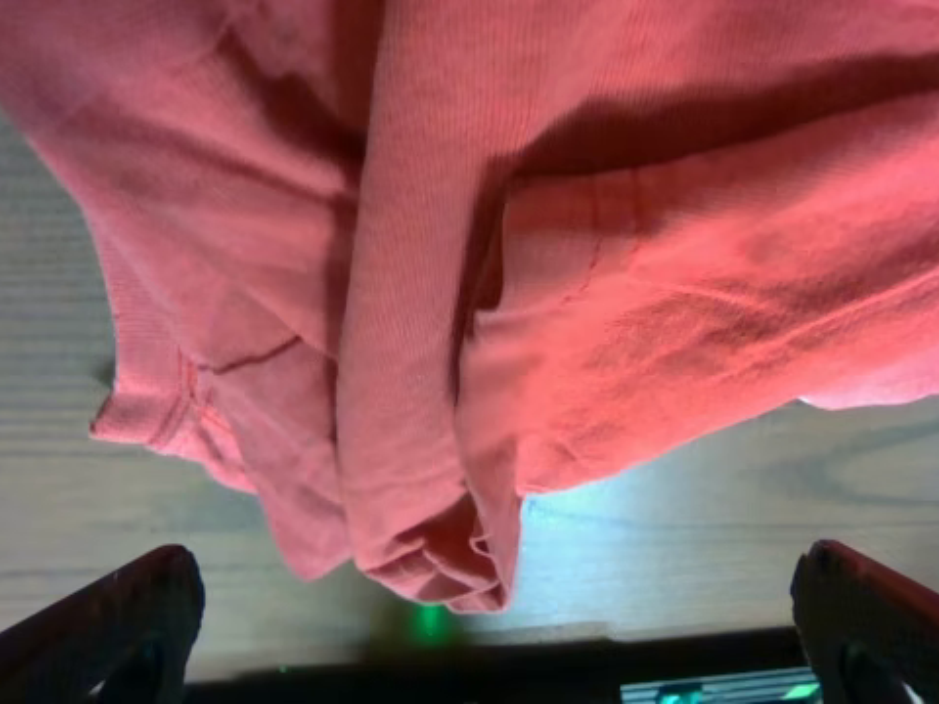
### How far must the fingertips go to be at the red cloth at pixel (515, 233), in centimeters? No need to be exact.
5

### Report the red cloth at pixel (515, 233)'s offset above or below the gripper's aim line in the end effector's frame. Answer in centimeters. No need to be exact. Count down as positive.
-5

